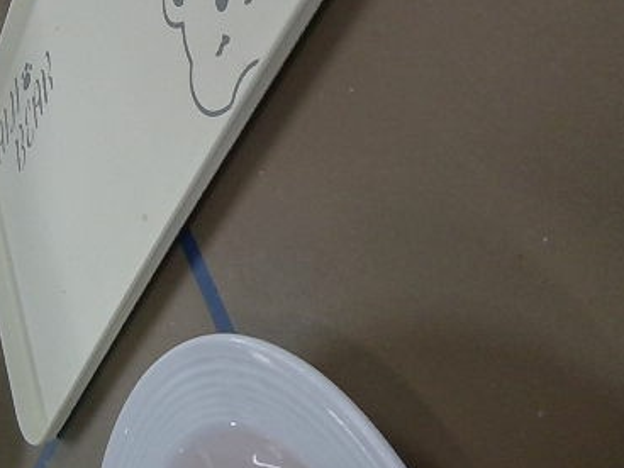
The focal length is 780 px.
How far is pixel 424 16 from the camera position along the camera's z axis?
23.6cm

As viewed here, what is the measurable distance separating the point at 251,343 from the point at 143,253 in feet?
0.476

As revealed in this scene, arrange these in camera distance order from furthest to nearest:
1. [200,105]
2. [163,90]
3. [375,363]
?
1. [163,90]
2. [200,105]
3. [375,363]

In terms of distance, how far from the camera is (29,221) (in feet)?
1.616

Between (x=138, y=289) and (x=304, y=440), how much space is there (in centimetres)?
15.7

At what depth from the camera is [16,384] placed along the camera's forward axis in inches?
18.56

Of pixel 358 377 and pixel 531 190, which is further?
pixel 358 377

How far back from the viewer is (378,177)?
24.8cm

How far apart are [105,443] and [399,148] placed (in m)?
0.245

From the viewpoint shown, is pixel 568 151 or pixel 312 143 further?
pixel 312 143

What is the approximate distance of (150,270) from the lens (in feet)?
1.136

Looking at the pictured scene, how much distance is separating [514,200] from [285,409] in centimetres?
8.6

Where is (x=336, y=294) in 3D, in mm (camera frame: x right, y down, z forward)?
(8, 20, 262)

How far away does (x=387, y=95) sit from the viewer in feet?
0.809

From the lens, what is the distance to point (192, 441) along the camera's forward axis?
275mm

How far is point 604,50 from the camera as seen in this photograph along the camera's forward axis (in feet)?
0.628

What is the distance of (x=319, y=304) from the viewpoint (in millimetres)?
268

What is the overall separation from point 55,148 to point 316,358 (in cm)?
26.7

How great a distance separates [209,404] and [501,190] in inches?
4.69

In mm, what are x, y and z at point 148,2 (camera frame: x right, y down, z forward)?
(-79, -113, 371)

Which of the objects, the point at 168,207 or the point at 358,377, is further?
the point at 168,207

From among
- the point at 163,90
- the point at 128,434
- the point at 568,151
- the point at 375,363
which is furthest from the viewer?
the point at 163,90

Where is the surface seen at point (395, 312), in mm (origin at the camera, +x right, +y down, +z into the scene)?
(25, 24, 241)
